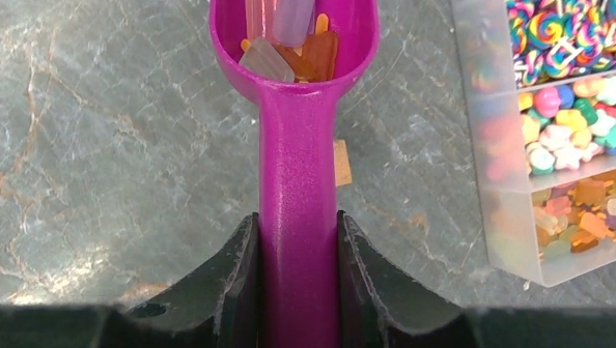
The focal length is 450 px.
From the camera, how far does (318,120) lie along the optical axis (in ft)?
0.440

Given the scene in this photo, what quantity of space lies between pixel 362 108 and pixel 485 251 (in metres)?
0.164

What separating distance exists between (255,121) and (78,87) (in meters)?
0.113

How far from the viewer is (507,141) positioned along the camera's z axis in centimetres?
32.7

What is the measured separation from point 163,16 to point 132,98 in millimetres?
57

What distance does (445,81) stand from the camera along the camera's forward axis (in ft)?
1.164

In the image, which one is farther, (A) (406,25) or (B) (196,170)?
(A) (406,25)

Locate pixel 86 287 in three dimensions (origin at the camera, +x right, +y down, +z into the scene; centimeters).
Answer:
(-14.1, 7.3, 28.4)

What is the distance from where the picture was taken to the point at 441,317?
0.229 feet

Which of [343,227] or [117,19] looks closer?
[343,227]

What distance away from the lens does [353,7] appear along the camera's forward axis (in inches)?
6.55

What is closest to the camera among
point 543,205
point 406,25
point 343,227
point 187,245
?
point 343,227

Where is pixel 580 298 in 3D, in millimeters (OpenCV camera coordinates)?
(251, 115, 412)

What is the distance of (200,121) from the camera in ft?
0.983

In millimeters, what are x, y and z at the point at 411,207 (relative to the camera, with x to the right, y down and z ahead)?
(81, 26, 352)

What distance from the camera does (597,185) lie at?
0.377 meters

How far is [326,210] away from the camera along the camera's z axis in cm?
12.6

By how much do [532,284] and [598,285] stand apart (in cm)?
7.9

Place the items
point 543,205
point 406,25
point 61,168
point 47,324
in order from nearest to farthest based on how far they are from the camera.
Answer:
point 47,324, point 61,168, point 406,25, point 543,205

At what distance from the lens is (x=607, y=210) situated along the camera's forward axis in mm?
378

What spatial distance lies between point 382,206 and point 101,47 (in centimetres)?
22.3

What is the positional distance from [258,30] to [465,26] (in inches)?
8.89

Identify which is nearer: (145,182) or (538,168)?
(145,182)
